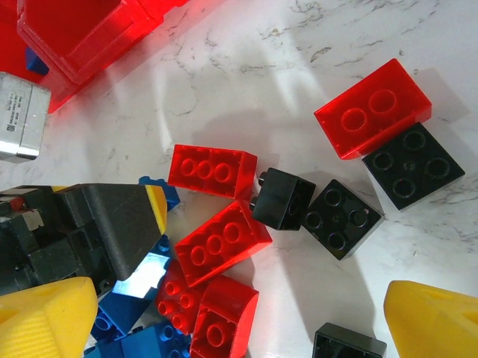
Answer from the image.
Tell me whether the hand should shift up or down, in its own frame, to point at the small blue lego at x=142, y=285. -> Down
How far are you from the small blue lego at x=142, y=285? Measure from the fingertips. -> Around 14.8 centimeters
